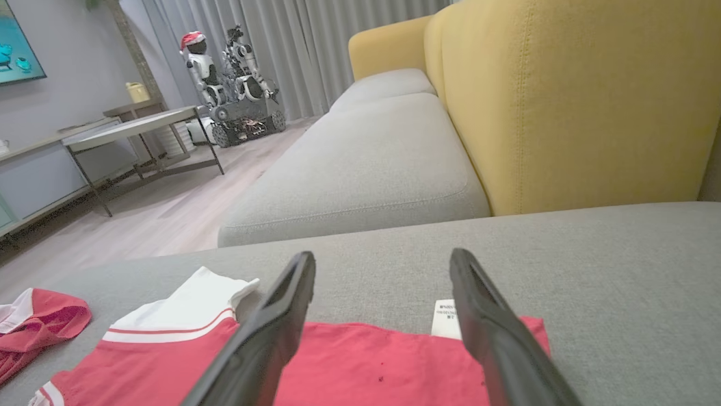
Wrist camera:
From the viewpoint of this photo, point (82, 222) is 7.0 feet away.
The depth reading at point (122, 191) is 8.6 feet.
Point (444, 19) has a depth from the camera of 4.4 feet.
